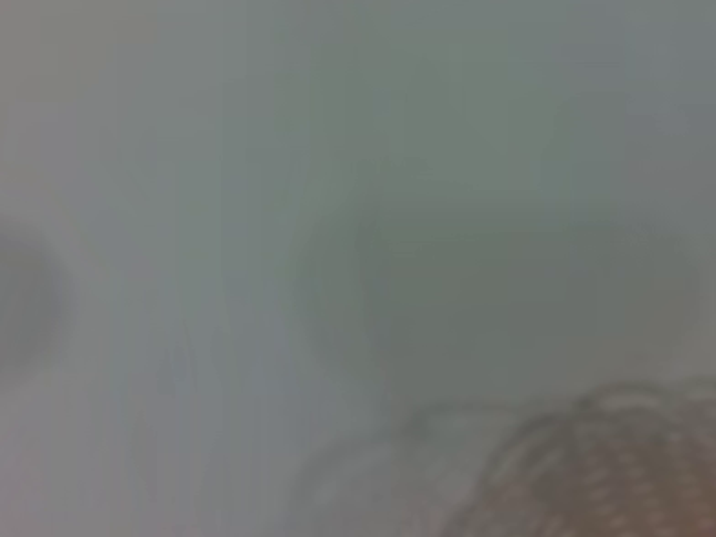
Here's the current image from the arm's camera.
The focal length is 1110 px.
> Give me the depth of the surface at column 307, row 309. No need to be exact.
Roughly 22 centimetres.
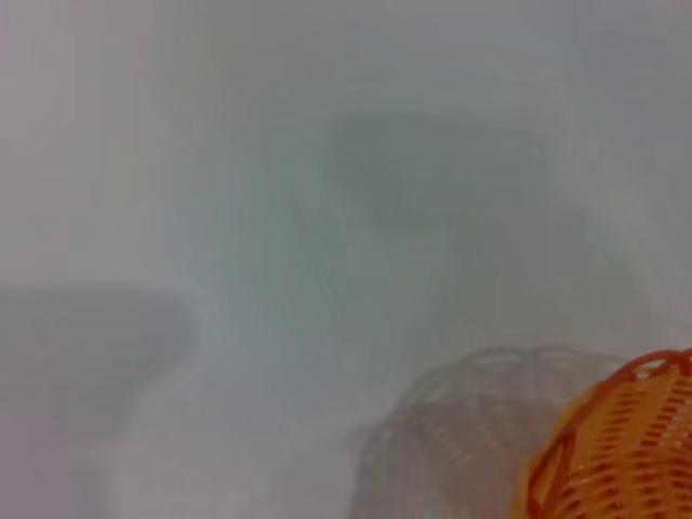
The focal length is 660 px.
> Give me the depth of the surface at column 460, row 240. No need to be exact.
Roughly 28 centimetres.
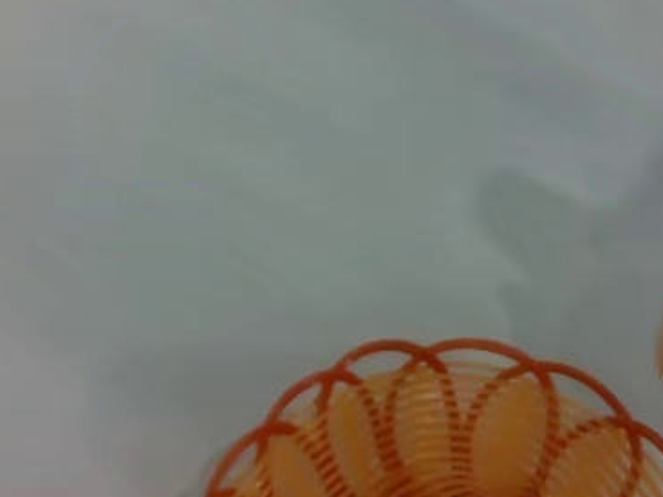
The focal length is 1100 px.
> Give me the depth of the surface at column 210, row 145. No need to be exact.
Roughly 46 centimetres.
